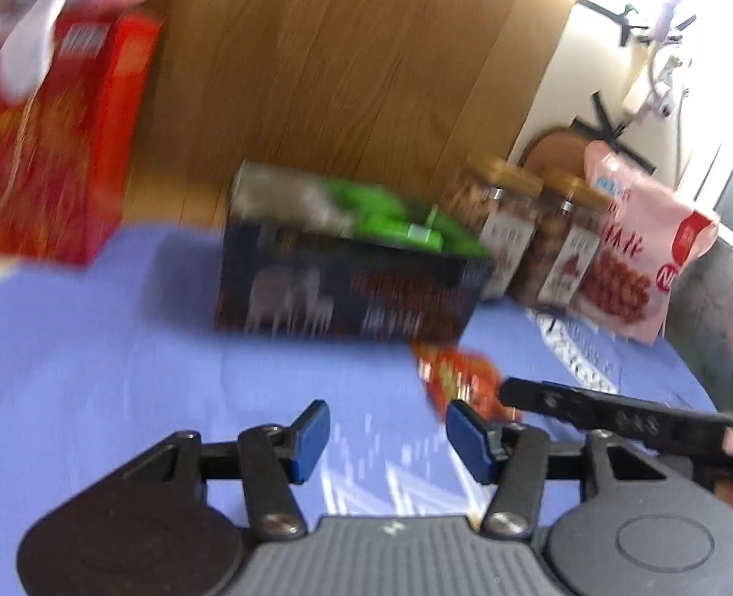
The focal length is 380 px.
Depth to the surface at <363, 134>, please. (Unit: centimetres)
38.2
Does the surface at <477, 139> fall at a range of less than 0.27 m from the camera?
no
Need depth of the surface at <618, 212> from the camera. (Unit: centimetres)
41.2
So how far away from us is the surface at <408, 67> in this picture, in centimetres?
34.4
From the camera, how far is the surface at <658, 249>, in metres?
0.401
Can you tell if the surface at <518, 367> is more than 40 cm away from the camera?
no
